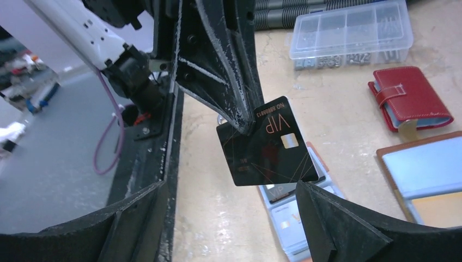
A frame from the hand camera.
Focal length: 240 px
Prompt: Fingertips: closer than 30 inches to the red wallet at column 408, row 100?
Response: Yes

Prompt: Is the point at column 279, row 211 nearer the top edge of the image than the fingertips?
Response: No

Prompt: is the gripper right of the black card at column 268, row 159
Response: No

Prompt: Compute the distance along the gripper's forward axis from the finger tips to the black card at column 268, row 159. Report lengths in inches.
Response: 0.5 inches

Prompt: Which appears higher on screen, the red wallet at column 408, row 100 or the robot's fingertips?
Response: The red wallet at column 408, row 100

